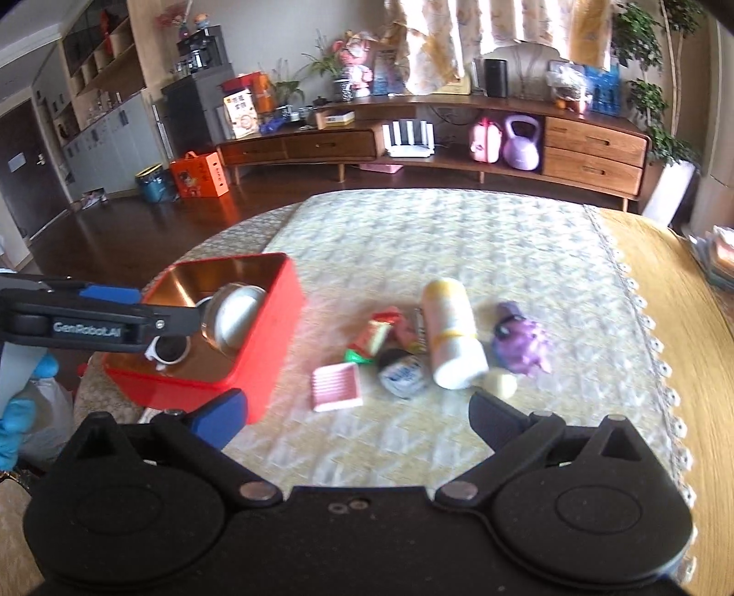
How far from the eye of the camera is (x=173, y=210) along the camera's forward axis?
2155 mm

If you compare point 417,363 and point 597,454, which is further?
point 417,363

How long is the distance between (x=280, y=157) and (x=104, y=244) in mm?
1553

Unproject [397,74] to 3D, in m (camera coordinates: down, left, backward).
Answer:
(-1.295, -0.204, -1.514)

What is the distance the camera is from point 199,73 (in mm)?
1642

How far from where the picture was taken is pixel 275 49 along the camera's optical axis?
1661 millimetres

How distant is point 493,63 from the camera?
1.246 m

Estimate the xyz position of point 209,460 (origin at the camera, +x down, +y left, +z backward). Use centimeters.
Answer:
(3.2, 3.3, -6.4)

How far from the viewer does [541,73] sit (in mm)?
1236

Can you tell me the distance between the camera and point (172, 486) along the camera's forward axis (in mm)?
52

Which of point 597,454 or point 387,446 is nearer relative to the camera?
point 597,454

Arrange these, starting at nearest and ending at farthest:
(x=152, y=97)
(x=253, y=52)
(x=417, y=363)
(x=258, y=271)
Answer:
(x=417, y=363)
(x=258, y=271)
(x=253, y=52)
(x=152, y=97)

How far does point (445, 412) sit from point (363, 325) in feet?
0.431

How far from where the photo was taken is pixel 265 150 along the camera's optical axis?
1870mm

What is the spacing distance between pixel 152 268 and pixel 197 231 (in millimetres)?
355

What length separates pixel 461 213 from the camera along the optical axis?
50.1cm

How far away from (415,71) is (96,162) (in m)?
3.491
